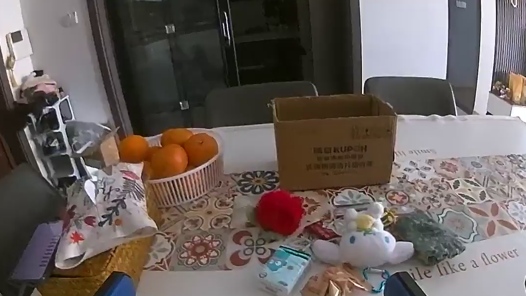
Question: What would you say the width of the pompom located at (280, 210) is? Tell me briefly.
Answer: I'd put it at 7.5 centimetres.

Question: Distance from camera: which is greater, the yellow woven basket located at (67, 289) or the box located at (332, 141)? Tell me briefly.
Answer: The box is further.

Question: How far is the bunny located at (365, 245) from where the picture was taken? Tell me briefly.
Answer: Roughly 39.9 centimetres from the viewpoint.

